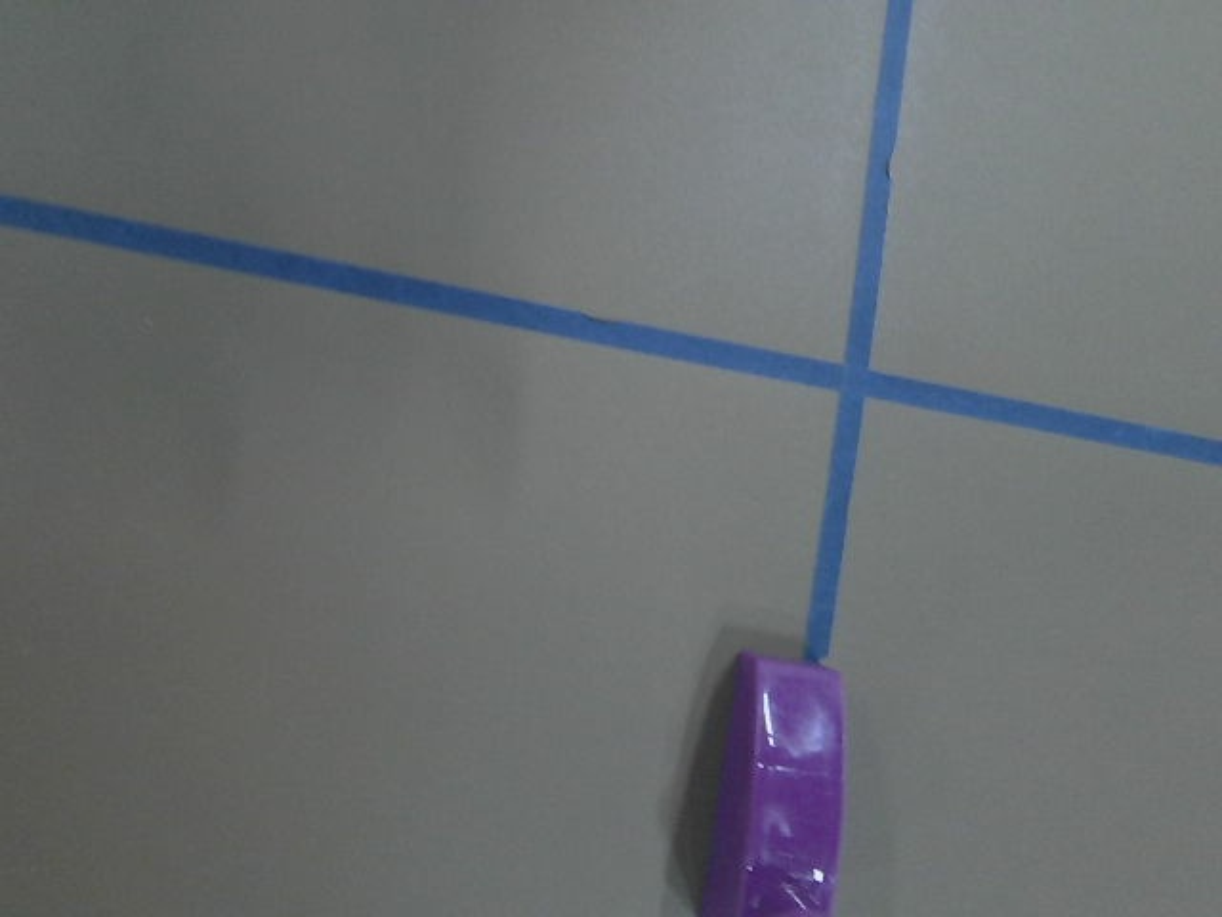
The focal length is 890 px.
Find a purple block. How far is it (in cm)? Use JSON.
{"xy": [774, 864], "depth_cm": 27.8}
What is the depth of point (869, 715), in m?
0.326
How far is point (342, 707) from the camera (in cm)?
29.8
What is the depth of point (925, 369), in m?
0.337
